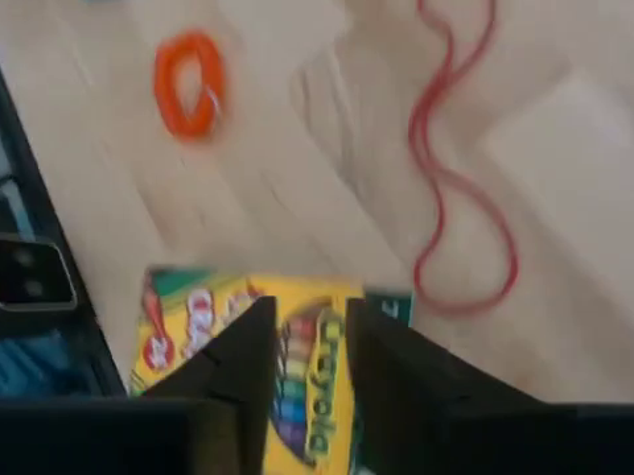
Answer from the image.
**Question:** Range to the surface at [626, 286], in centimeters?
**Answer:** 15.2 cm.

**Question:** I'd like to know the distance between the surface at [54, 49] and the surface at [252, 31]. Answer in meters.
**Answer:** About 0.147 m apart.

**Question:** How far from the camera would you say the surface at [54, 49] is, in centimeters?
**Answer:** It's about 26.3 cm away.

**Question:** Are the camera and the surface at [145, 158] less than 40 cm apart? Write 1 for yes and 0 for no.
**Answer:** 1

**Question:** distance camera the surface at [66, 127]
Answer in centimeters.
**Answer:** I'd estimate 24.9 cm.

